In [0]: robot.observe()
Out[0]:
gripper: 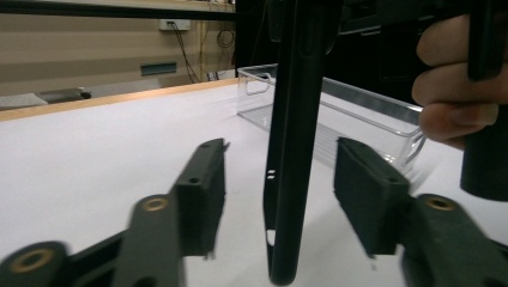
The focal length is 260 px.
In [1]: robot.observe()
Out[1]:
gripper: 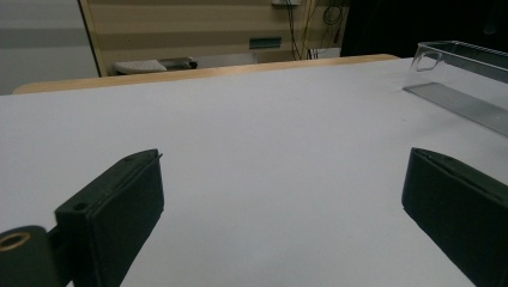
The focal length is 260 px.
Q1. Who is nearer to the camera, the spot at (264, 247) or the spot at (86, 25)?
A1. Looks like the spot at (264, 247).

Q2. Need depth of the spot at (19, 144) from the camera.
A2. The depth is 24.4 centimeters.

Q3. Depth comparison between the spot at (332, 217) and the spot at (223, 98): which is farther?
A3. The spot at (223, 98) is further.

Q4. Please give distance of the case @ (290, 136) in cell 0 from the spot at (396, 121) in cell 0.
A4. approx 30.2 centimeters

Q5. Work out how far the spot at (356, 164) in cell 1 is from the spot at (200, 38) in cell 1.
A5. About 134.1 centimeters.

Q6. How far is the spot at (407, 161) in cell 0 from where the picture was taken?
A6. It's about 28.3 centimeters away.

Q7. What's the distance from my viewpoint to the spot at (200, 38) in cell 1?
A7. Approximately 139.4 centimeters.

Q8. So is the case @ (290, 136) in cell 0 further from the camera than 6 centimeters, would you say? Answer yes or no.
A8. yes

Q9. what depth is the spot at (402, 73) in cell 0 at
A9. 14.7 centimeters from the camera.

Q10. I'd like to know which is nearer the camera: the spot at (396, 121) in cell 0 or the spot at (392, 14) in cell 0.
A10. The closer one is the spot at (392, 14) in cell 0.

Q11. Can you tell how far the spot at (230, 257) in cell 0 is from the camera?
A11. It's 19.3 centimeters away.

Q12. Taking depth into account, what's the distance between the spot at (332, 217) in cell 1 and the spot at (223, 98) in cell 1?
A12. About 22.1 centimeters apart.

